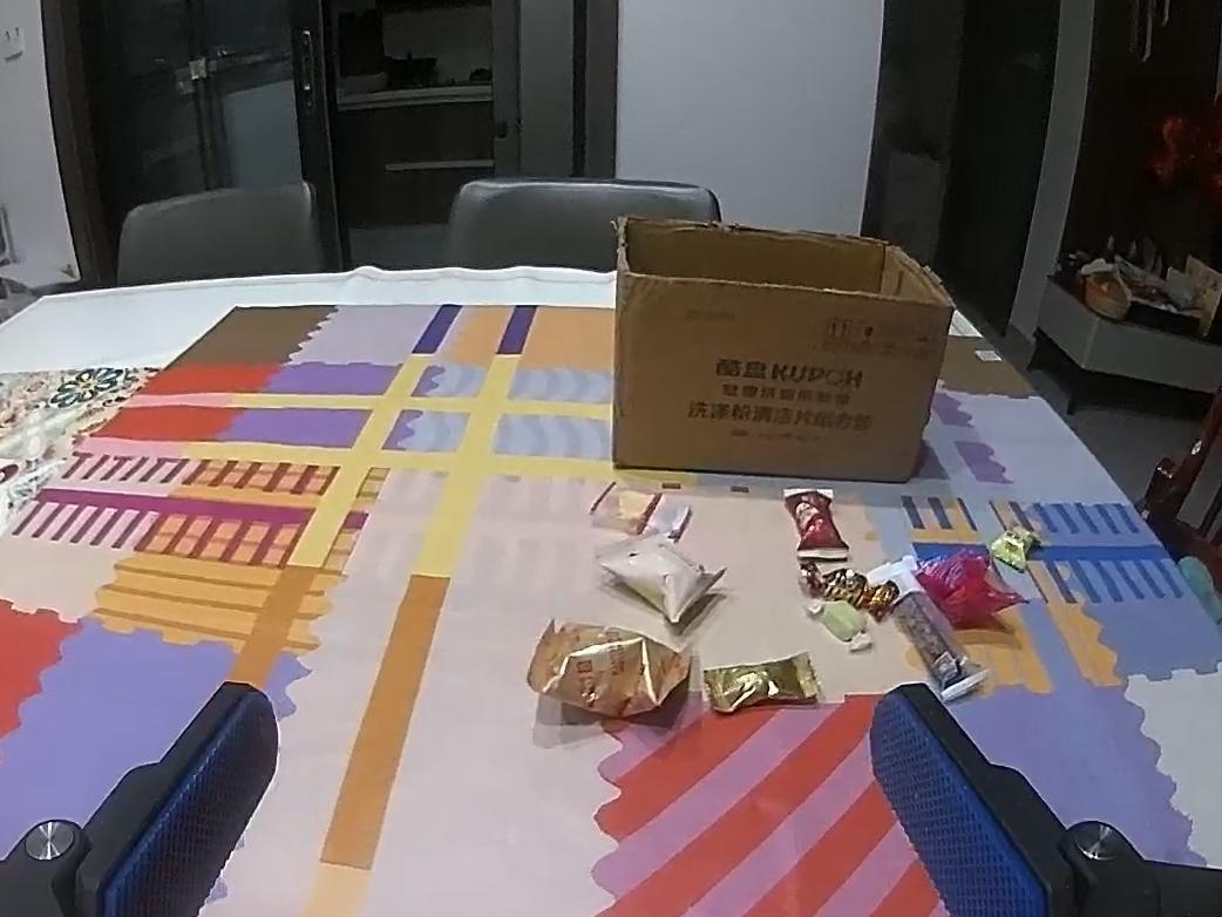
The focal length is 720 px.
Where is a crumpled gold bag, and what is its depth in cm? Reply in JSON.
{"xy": [611, 671], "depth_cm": 33.2}
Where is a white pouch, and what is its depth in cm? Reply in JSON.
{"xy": [658, 581], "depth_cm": 39.7}
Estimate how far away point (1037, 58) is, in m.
2.102
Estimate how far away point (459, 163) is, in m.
3.278
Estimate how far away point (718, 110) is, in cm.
140.8
